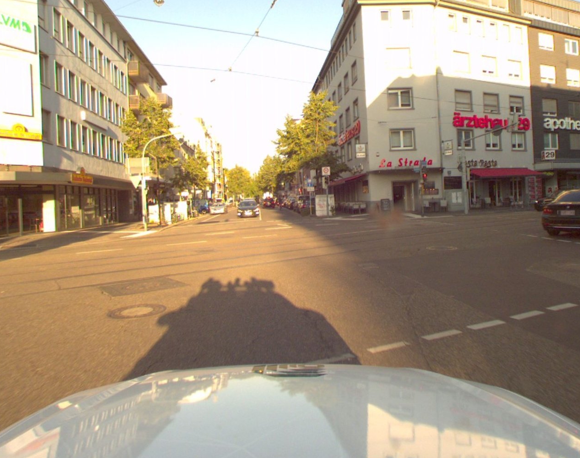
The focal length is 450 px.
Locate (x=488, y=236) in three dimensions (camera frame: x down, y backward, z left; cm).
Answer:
(19, -1388, -610)

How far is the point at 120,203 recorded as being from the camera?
1518 inches

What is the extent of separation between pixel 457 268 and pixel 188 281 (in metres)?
5.09

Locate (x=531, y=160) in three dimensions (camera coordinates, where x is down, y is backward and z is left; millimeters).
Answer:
(-5999, -38999, -21107)

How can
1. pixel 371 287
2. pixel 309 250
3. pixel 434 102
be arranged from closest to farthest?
pixel 371 287
pixel 309 250
pixel 434 102

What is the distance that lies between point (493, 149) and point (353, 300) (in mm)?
34924

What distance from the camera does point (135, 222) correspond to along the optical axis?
3592 cm

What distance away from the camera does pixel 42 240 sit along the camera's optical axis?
20495mm

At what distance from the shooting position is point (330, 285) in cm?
729

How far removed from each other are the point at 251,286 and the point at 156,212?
27130mm

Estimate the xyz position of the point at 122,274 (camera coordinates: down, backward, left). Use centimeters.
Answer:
(91, -937, 352)

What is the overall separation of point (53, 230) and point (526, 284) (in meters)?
24.1

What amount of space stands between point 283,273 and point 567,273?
4.95 metres

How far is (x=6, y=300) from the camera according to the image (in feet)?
23.2

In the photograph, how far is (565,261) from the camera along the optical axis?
9145 mm

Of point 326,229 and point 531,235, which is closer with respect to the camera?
point 531,235

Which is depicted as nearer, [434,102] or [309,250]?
[309,250]

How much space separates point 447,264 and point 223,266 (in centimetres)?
472

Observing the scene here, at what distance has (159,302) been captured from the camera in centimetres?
657

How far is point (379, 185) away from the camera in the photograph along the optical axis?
33683mm

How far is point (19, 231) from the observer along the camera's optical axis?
75.0 ft

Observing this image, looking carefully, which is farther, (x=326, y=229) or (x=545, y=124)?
(x=545, y=124)

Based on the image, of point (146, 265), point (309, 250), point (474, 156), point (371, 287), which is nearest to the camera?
point (371, 287)
